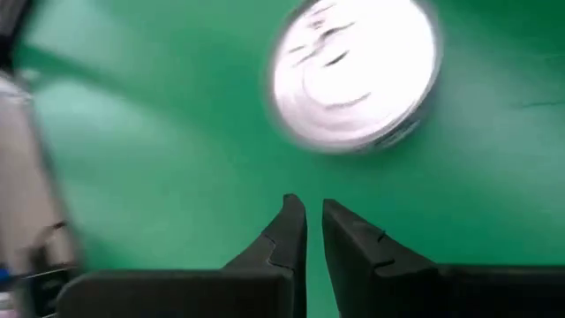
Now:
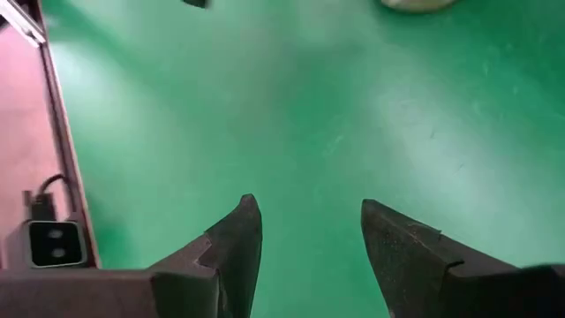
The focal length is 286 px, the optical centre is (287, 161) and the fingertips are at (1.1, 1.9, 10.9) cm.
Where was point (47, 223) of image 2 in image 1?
[46, 275]
